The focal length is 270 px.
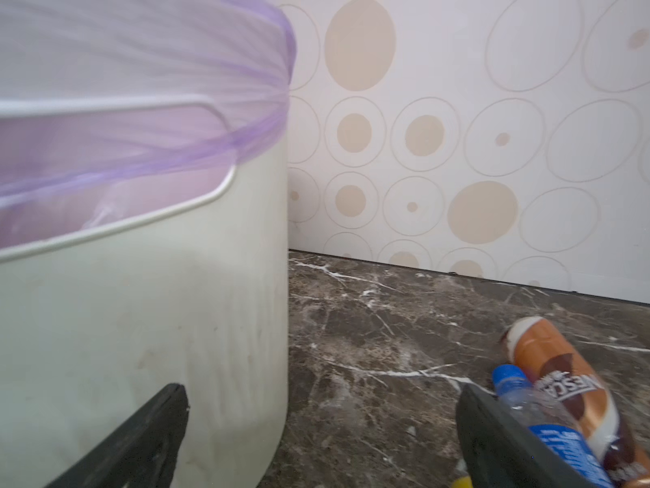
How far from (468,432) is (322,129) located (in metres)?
0.45

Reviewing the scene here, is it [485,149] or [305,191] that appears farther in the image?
[305,191]

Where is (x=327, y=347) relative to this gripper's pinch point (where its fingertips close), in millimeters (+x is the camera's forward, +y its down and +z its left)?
(254, 73, -5)

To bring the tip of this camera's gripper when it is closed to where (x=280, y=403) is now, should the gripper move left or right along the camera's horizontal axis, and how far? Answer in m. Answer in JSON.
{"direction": "left", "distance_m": 0.037}

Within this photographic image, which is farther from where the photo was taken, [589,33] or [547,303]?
[547,303]

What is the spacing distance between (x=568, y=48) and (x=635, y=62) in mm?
77

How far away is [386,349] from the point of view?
0.35 metres

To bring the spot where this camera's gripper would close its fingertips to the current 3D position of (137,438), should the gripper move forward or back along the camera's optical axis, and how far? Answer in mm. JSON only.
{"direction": "back", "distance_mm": 25}

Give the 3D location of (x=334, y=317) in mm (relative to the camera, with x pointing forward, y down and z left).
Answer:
(394, 99, -13)

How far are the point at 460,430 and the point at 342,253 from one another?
1.540ft

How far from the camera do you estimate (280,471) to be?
0.23 m

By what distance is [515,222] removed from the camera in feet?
1.50

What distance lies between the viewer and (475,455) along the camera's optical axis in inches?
3.33

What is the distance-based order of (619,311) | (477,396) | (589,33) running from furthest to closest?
(619,311)
(589,33)
(477,396)

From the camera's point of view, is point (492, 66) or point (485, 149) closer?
point (492, 66)

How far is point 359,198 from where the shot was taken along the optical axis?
506 millimetres

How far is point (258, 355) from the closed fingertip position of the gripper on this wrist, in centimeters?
8.5

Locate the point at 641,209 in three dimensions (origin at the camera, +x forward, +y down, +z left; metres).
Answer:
(0.406, -0.047, -0.466)

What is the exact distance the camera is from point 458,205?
1.537 ft

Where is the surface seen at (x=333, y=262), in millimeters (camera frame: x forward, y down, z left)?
(510, 33, -16)

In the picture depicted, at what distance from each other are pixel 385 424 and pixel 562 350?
7.35 inches

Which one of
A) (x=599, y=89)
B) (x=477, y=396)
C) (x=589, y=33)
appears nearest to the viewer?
(x=477, y=396)

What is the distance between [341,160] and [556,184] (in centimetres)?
33.4

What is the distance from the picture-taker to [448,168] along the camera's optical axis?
0.45 m

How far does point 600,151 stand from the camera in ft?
1.27

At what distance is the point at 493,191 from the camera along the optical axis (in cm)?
44.5

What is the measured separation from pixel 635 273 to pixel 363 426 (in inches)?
20.00
